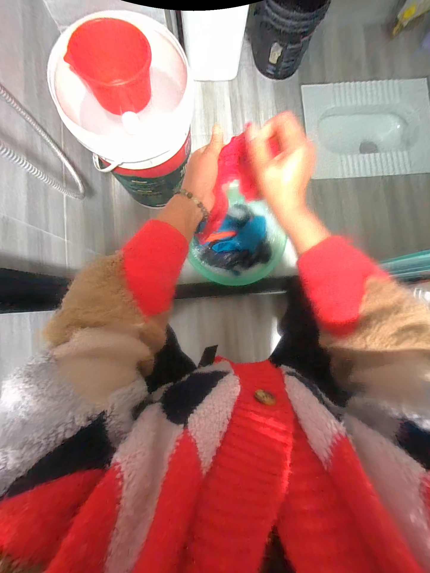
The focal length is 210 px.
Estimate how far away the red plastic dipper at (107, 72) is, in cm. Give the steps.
Opposite edges: (113, 18), (114, 114)
Physical span ~ 22.2 cm
Span in the image = sqrt((114 - 113)**2 + (114 - 18)**2) = 96 px
Distance from the camera = focal length * physical span / span in the image = 210 * 22.2 / 96 = 48.6 cm
